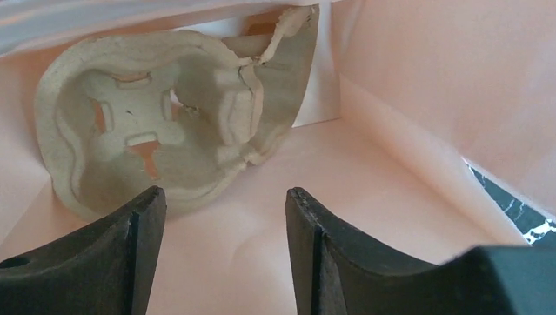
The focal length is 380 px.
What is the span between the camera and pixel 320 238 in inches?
3.66

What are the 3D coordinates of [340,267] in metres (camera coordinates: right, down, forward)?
(0.012, 0.021, 0.074)

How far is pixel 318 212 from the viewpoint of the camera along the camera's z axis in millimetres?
113

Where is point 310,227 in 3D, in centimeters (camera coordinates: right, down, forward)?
(0.8, 1.8, 10.1)

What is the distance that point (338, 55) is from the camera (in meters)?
0.312

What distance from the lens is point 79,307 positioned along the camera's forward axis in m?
0.066

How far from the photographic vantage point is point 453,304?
4.2 centimetres

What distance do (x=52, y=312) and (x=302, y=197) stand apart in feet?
0.284

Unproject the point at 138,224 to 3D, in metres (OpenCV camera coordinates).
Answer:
(-0.040, 0.019, 0.106)

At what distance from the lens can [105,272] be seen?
0.079 m

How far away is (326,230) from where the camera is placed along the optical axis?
97 mm

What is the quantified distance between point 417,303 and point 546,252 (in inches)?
0.65

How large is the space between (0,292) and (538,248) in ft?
0.195

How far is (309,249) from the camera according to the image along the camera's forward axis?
3.87 inches

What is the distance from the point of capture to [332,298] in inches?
3.03
